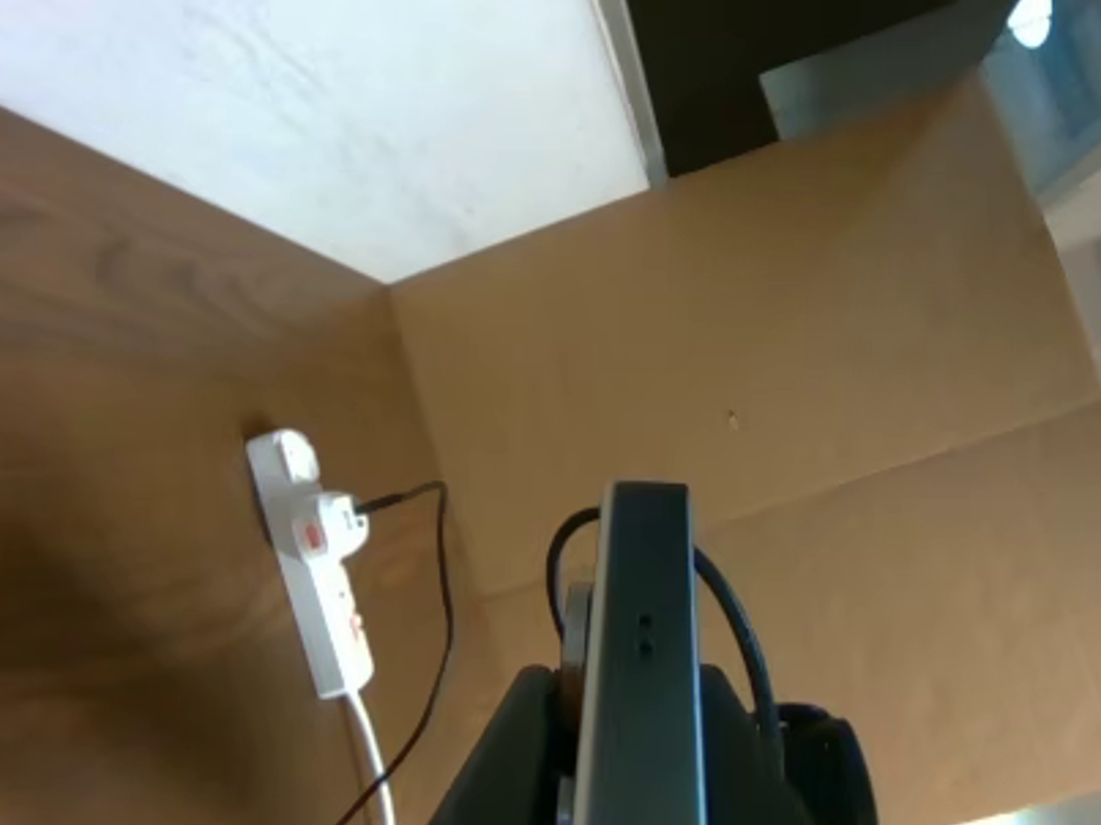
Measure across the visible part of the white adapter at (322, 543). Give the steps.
Actual span ≈ 20.9 cm
Endpoints: (288, 430), (365, 684)
Span in the image = sqrt((365 - 288)^2 + (684 - 430)^2) = 265 px
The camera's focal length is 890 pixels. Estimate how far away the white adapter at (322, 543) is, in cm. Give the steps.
Distance from the camera = focal length * actual span / span in the image = 890 * 20.9 / 265 = 70.2 cm
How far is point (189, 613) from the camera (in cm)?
55.6
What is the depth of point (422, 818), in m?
0.765
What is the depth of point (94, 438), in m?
0.521
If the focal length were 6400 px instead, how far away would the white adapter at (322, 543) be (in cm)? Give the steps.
Distance from the camera = focal length * actual span / span in the image = 6400 * 20.9 / 265 = 504.8 cm
